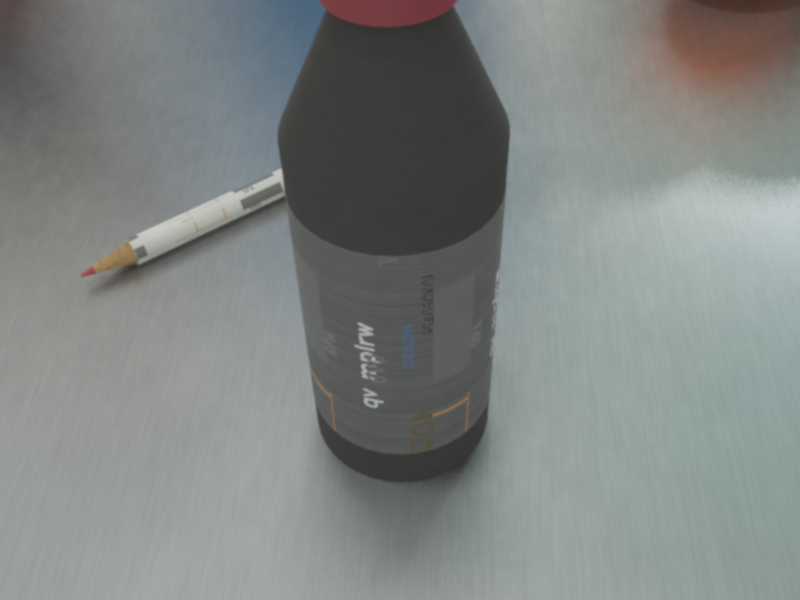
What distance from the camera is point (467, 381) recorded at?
0.849ft

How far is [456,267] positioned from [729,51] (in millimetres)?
279

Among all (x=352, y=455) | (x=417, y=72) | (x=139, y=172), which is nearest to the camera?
(x=417, y=72)

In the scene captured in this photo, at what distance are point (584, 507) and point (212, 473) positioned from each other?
11.2 cm

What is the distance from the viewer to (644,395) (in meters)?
0.303

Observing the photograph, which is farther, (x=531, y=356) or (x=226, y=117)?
(x=226, y=117)

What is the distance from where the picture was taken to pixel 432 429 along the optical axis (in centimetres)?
26.5

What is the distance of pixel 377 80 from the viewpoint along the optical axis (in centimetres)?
19.3

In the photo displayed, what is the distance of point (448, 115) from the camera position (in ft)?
0.652

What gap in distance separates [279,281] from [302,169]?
0.137 metres

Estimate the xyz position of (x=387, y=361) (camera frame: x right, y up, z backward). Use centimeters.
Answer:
(-0.3, -1.6, -24.2)

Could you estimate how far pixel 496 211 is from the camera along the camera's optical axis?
223mm

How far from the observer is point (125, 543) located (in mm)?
271

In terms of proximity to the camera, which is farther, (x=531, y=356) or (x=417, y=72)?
(x=531, y=356)

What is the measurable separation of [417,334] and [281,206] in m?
0.152

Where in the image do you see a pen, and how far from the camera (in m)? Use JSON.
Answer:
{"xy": [193, 223], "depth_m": 0.351}

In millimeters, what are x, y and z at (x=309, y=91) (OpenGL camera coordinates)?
(-20, 45, -203)

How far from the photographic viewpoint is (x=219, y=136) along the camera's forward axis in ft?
1.318
